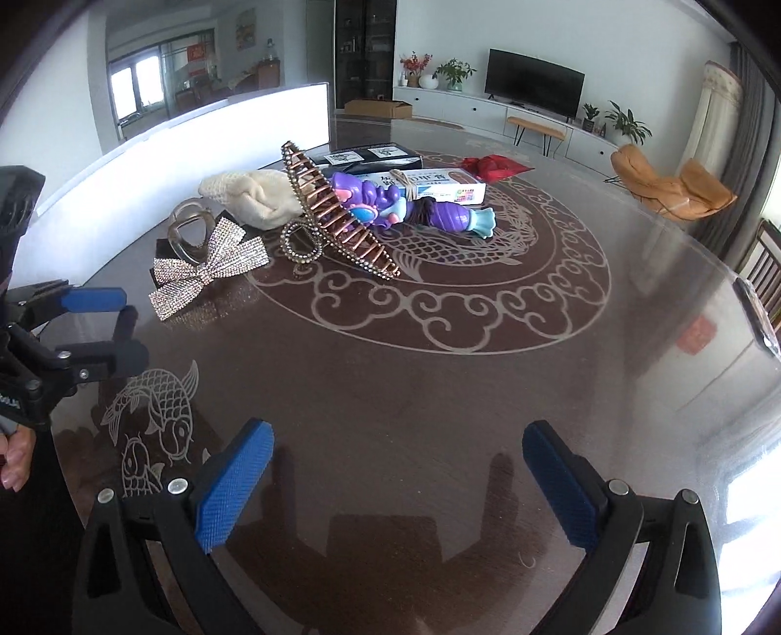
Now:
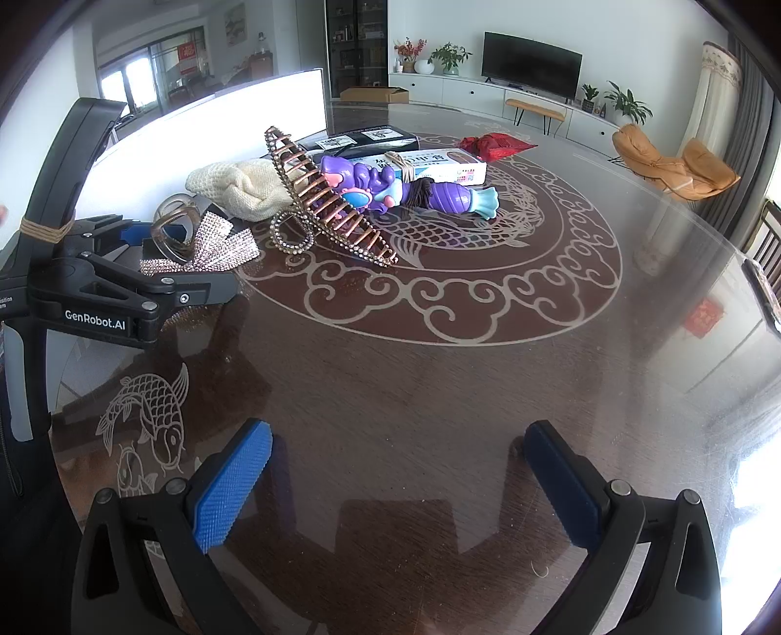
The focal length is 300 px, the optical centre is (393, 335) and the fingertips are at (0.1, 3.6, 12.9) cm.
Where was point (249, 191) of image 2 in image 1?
[262, 200]
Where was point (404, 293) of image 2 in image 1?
[405, 304]
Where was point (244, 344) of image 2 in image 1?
[252, 345]
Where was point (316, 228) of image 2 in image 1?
[325, 240]
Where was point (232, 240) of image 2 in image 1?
[244, 246]
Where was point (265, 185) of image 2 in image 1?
[277, 196]
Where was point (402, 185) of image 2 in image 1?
[406, 203]
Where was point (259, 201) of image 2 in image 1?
[271, 210]
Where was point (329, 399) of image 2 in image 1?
[332, 397]
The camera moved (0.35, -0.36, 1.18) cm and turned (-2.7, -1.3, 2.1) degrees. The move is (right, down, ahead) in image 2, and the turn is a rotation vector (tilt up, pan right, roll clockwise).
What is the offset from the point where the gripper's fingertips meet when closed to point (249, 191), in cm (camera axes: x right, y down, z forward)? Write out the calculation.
Match in image 1: (262, 200)
Lens distortion: too large to triangulate
Depth by eye ≈ 16.3 cm
Right of the camera ≈ -9.4 cm
Down from the camera ≈ -9.4 cm
Offset = (right, down, depth) - fingertips = (-9.4, -9.4, 16.3) - (0.1, 3.6, 12.9) = (-9.5, -13.0, 3.4) cm
Between the fingers? no
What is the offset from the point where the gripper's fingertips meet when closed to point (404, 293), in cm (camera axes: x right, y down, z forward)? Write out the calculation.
Match in image 1: (405, 304)
Lens distortion: small
Corrected for the turn = (405, 304) rotated by (2.7, 1.3, -2.1) degrees = (411, 289)
Disparity in x = 411 - 404 = 7 px, too small to triangulate
Depth by eye ≈ 15.3 cm
Right of the camera = (x - centre x) · depth / focal length = (404 - 393) · 15.3 / 300 = 0.6 cm
Down from the camera = (y - centre y) · depth / focal length = (293 - 335) · 15.3 / 300 = -2.1 cm
Offset = (right, down, depth) - fingertips = (0.6, -2.1, 15.3) - (0.1, 3.6, 12.9) = (0.5, -5.7, 2.4) cm
Between the fingers? no
